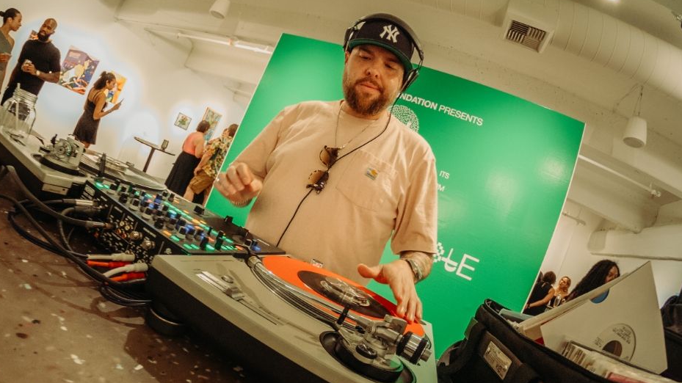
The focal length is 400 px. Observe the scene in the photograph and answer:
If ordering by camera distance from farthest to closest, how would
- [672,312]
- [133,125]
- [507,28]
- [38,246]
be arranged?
[133,125] → [507,28] → [672,312] → [38,246]

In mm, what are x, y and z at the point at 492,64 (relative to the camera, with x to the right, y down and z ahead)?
(1663, -1446, 4679)

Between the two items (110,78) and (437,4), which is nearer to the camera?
(437,4)

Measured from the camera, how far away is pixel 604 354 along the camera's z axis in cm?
71

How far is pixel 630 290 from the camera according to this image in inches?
35.1

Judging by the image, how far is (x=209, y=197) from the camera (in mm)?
4406

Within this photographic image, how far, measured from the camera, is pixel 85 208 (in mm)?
729

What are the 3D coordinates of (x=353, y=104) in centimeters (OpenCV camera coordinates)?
(3, -31, 143)

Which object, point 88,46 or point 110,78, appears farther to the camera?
point 88,46

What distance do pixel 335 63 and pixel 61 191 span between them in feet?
12.3

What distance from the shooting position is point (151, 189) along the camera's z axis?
105cm

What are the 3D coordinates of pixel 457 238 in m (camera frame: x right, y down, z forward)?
(1.02, 0.42, 3.78)

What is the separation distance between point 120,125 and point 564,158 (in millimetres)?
8240

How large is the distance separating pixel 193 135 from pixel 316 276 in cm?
585

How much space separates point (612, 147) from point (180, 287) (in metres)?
5.85

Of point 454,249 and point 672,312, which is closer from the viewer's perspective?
point 672,312

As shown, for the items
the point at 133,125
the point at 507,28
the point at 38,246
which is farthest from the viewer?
the point at 133,125

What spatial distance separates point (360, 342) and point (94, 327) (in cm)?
33

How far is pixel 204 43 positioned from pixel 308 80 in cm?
536

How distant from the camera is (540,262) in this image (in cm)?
393

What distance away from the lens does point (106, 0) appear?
733 cm

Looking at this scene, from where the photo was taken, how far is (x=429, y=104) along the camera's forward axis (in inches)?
156

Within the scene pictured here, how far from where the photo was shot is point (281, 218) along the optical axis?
133 centimetres
